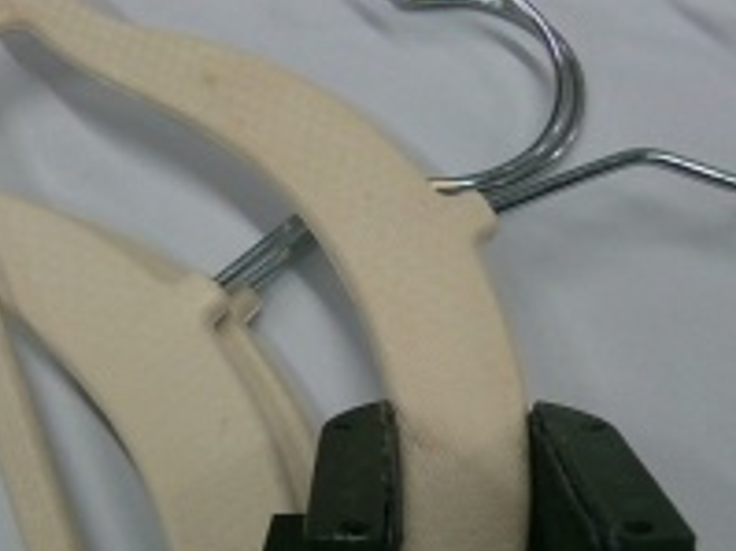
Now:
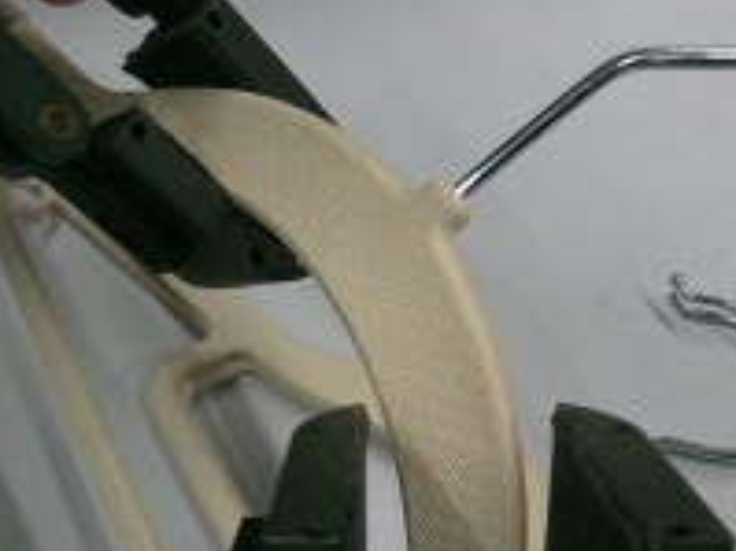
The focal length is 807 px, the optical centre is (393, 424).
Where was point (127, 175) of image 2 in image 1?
moved
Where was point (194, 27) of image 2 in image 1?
moved
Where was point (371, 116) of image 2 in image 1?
out of view
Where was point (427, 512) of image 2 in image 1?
moved
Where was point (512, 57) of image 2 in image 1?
out of view
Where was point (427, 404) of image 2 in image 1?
moved
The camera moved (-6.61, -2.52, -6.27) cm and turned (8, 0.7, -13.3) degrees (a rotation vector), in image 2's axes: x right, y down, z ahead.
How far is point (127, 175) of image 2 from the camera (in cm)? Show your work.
Same point in image 1: it moved, so can't triangulate
Depth by eye ≈ 12.1 cm
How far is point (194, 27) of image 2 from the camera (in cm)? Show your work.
Same point in image 1: it moved, so can't triangulate
Depth by eye ≈ 12.4 cm
